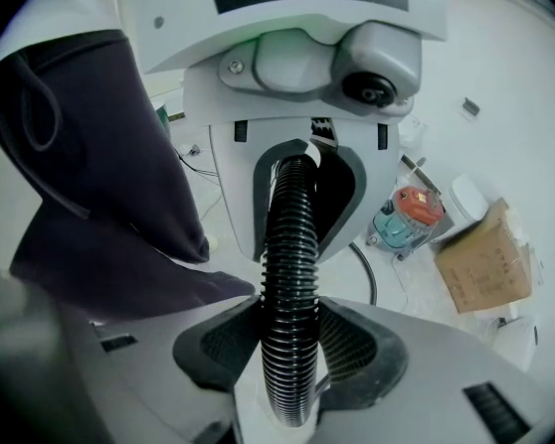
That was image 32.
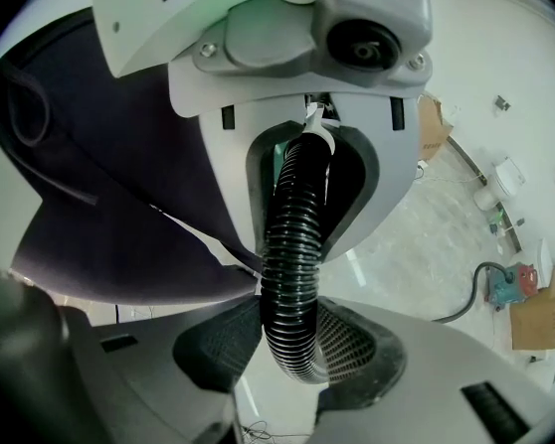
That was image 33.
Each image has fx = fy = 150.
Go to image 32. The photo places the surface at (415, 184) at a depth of 1328 millimetres.
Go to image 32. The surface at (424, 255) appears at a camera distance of 899 millimetres.
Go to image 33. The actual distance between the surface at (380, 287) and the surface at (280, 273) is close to 953 millimetres.
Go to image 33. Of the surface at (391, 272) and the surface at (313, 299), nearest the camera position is the surface at (313, 299).
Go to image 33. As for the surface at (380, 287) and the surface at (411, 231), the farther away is the surface at (411, 231).
